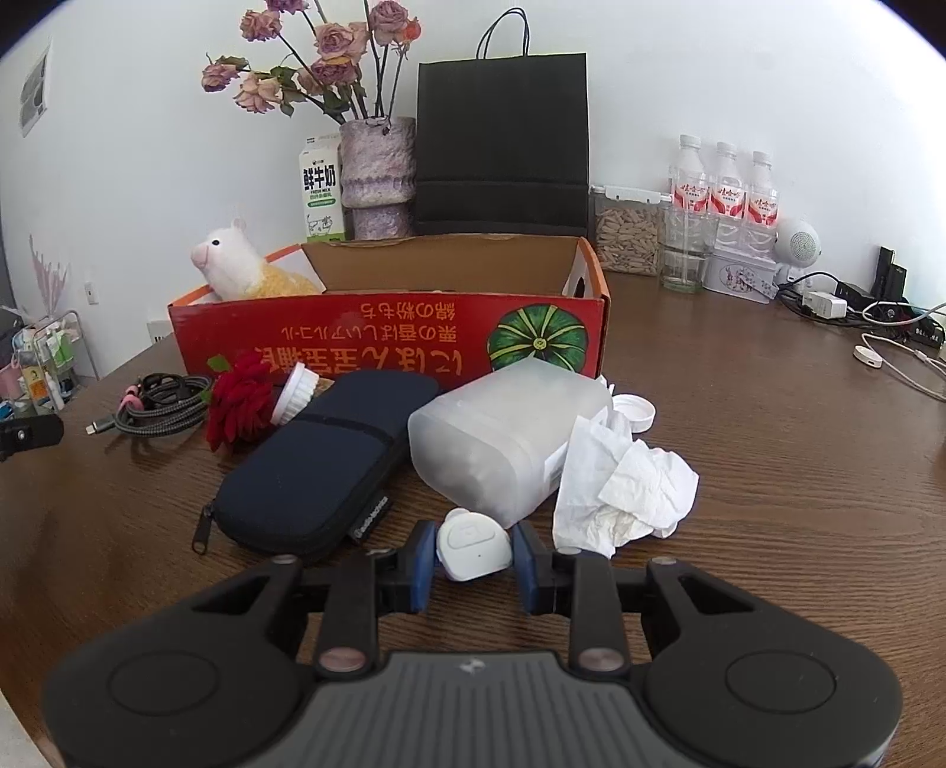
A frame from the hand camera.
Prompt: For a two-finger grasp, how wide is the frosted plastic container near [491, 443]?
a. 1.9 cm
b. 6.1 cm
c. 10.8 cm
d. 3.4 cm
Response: b

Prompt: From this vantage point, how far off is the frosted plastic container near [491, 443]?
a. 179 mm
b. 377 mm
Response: a

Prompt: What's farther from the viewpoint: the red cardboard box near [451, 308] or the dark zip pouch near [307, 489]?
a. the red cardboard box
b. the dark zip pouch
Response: a

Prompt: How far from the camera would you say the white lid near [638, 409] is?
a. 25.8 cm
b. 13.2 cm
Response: a

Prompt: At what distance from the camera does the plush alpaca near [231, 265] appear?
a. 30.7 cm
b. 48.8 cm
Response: a

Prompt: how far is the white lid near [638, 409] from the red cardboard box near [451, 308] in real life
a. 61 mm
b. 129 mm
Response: b

